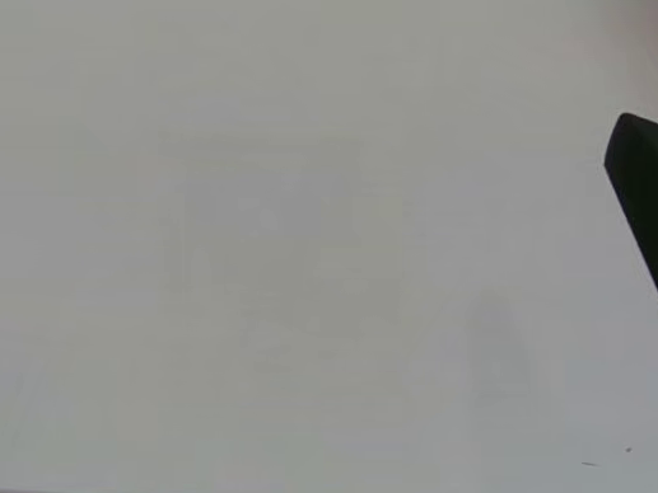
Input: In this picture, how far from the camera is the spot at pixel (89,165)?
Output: roughly 37.2 centimetres
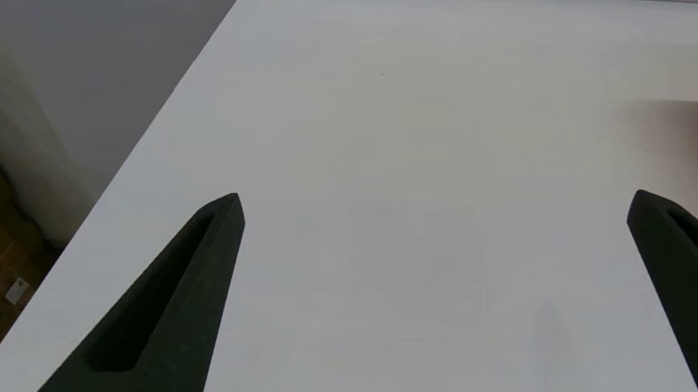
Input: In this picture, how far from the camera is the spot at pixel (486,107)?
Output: roughly 49.2 centimetres
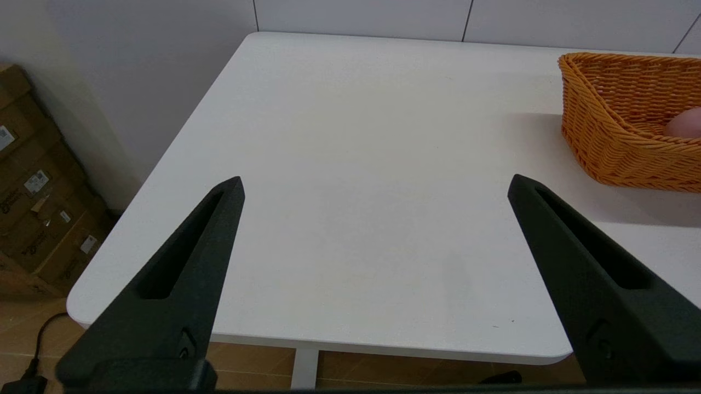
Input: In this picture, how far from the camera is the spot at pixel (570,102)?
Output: roughly 44.9 centimetres
